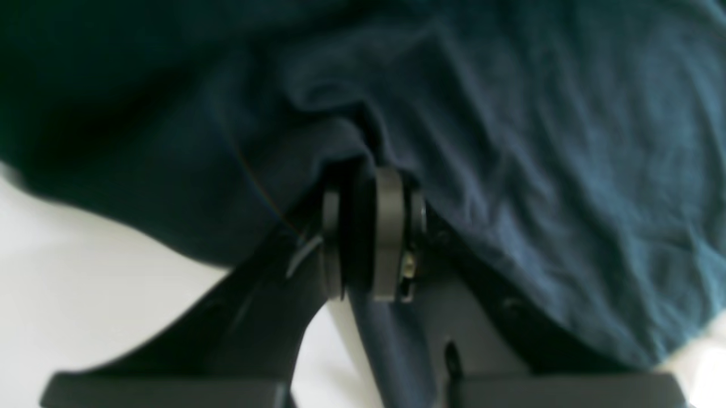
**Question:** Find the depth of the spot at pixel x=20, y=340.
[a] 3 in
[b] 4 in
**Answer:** b

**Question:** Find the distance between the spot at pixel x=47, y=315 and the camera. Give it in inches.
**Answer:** 4 in

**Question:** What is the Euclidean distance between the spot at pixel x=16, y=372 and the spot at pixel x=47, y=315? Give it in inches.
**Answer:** 1 in

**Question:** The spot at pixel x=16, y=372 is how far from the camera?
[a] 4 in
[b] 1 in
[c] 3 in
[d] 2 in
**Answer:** a

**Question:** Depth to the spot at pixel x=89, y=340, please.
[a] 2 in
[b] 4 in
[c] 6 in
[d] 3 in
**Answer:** b

